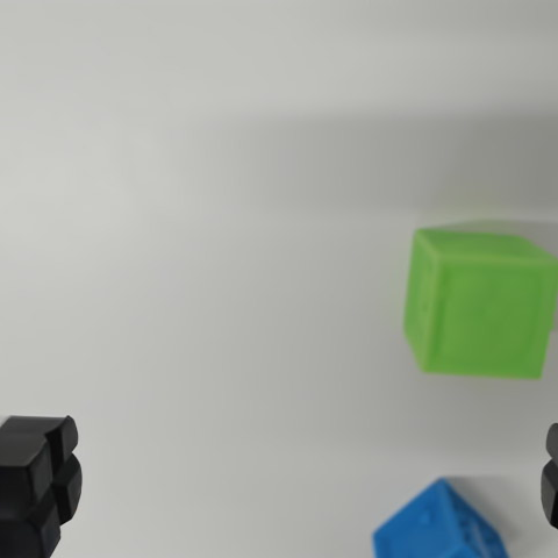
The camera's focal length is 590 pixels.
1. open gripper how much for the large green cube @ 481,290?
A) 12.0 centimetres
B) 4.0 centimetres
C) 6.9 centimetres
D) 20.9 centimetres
C)
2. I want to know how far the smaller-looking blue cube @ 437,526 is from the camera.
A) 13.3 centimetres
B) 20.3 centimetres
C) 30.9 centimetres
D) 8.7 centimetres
C)
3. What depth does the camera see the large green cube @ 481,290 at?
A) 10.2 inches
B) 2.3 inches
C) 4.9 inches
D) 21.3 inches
A)
